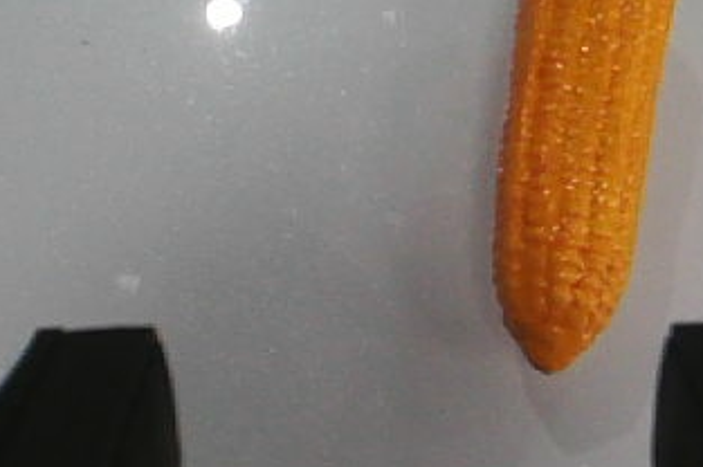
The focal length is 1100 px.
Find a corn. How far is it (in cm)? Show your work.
Location: (598, 1)
Edge pixels: (506, 132), (647, 155)
Size in the image = sqrt((647 - 506)**2 + (155 - 132)**2) = 143 px
Physical size ~ 4.0 cm
Depth = focal length * physical size / size in the image = 1100 * 4.0 / 143 = 30.8 cm
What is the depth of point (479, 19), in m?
0.37
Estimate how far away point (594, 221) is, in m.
0.29
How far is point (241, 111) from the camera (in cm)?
35.6
